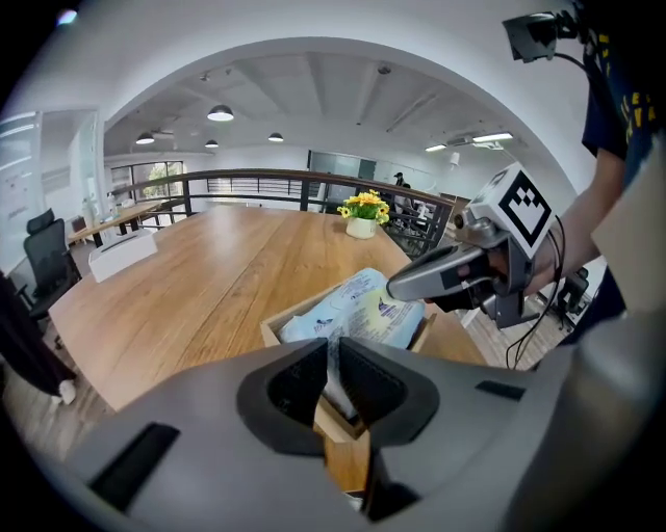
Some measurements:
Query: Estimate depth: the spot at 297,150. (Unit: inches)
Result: 198.3
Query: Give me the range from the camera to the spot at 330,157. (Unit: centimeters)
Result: 535.1
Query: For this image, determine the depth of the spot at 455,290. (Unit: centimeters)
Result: 12.8
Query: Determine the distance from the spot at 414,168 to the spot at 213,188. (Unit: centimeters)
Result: 805.2
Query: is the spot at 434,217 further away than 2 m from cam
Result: no
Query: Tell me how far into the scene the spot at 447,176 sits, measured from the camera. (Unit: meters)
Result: 4.760
